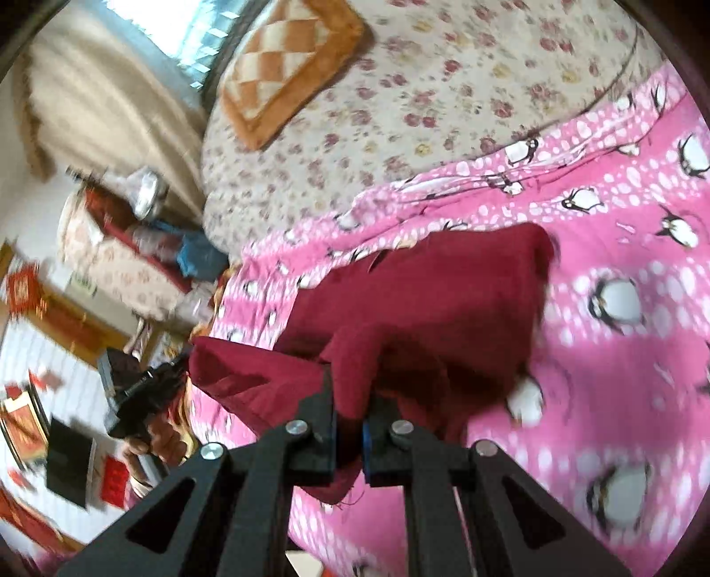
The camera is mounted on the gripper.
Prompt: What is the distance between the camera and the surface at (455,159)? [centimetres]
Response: 30.6 centimetres

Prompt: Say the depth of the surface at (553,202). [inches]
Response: 8.7 inches

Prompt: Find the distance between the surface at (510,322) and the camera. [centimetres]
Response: 17.6 centimetres

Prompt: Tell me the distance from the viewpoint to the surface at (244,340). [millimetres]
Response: 657 millimetres

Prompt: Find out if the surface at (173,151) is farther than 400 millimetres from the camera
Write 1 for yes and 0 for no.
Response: 1

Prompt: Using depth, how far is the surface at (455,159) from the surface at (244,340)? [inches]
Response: 23.7 inches

